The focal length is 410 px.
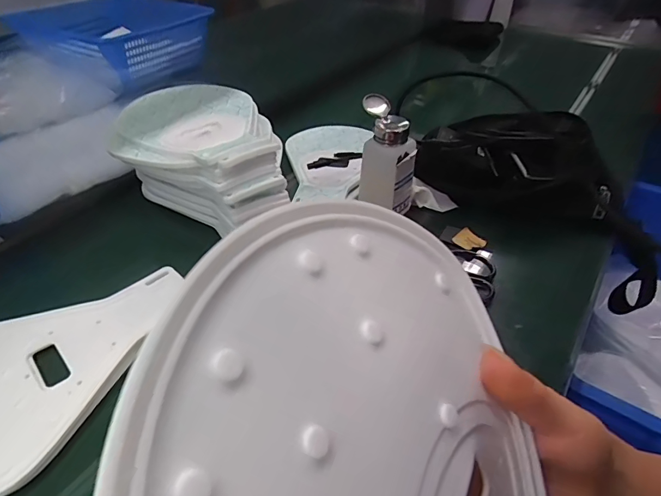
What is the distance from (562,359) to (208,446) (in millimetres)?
404

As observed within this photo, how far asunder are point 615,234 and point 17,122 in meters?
0.978

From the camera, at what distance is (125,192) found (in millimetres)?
605

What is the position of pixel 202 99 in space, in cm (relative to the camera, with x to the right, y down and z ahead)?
(-17.7, -20.6, 56.8)

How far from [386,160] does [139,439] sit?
430 millimetres

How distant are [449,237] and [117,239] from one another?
0.485m

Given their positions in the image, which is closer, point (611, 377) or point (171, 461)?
point (171, 461)

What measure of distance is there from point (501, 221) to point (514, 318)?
0.585ft

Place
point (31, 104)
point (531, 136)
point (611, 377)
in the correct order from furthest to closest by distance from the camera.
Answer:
point (31, 104), point (611, 377), point (531, 136)

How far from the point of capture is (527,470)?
0.592 feet

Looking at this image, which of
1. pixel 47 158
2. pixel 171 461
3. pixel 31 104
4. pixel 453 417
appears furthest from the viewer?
pixel 31 104

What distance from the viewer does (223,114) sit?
54.6 cm

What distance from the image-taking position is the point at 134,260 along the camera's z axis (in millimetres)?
639

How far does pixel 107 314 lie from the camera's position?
1.354 feet

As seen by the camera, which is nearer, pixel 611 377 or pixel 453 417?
pixel 453 417

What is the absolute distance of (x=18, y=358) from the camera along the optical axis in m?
0.375

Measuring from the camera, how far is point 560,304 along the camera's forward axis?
0.438 m

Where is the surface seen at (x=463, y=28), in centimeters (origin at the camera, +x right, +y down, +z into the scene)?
(36.7, -60.6, 113.0)

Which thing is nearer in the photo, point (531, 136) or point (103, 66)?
point (531, 136)

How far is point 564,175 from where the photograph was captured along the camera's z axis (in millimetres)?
513

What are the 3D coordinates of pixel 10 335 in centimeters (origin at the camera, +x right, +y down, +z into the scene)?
(-30.5, 8.3, 39.1)

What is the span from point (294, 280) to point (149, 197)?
0.505m

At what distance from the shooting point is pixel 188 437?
0.085 metres
